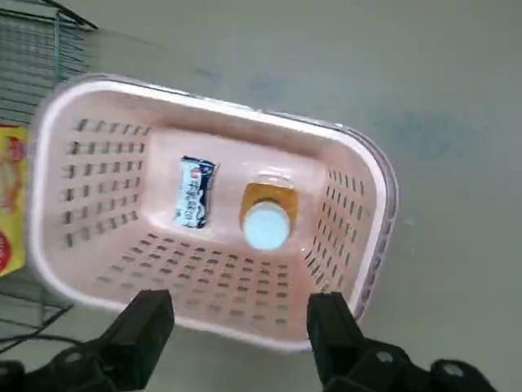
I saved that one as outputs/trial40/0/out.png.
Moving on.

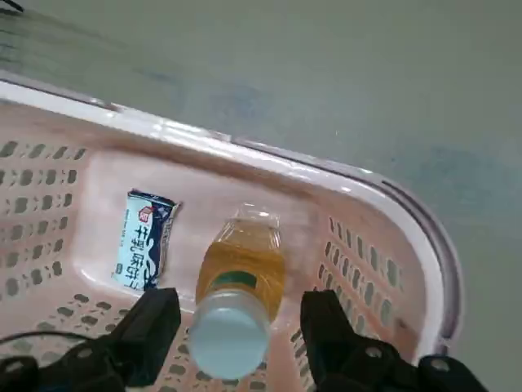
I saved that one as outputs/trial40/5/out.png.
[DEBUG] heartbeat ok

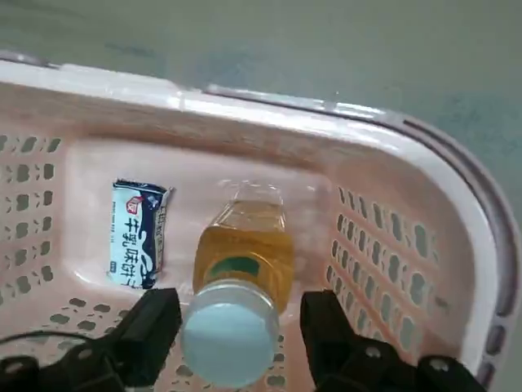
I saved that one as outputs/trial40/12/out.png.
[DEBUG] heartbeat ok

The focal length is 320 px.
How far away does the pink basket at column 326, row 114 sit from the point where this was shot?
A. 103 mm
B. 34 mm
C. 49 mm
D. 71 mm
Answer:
A.
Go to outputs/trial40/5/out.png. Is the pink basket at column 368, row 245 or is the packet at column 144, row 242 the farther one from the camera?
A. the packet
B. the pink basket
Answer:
A.
